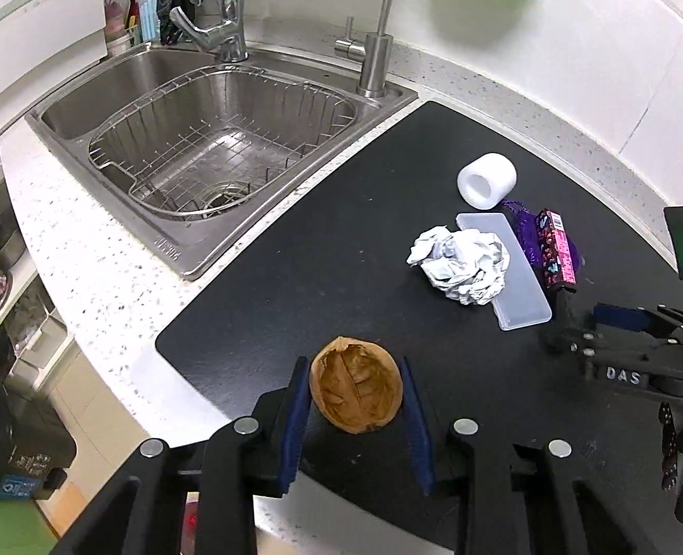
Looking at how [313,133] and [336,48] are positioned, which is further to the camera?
[313,133]

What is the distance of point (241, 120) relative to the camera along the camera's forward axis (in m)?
0.49

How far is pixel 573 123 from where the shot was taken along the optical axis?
1.086ft

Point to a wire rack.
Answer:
[218, 143]

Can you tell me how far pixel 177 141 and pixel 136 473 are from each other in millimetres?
546

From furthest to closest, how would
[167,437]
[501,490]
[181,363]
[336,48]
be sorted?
[336,48]
[181,363]
[167,437]
[501,490]

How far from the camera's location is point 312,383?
111mm

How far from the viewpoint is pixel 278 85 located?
41.3 centimetres

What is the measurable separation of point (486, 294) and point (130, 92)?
90.5cm

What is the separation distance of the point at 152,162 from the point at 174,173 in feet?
0.16

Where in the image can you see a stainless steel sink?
[93,107]

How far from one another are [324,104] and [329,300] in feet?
1.04

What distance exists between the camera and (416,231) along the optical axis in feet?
0.82

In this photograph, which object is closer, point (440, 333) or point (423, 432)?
point (423, 432)

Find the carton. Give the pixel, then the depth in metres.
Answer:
(555, 253), 0.225 metres

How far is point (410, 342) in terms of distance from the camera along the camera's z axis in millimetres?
197

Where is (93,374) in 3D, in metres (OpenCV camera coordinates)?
(-0.929, 0.349, 0.882)

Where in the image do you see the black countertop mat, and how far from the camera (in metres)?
(327, 242), 0.235 metres

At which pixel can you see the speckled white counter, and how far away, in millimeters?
[93,274], 200 millimeters

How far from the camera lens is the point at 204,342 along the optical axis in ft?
0.60

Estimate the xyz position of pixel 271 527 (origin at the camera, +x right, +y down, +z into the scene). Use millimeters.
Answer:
(-40, 134, 130)

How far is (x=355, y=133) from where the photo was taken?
0.32 m
